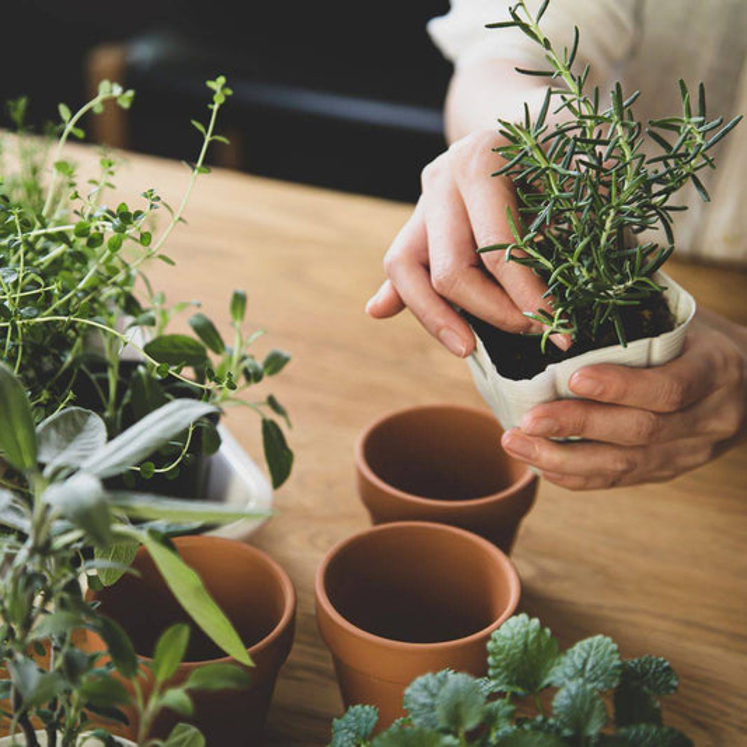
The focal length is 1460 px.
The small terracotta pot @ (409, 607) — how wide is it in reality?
86 mm
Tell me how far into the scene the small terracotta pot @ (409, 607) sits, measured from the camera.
654 mm
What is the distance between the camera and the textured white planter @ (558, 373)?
638 mm
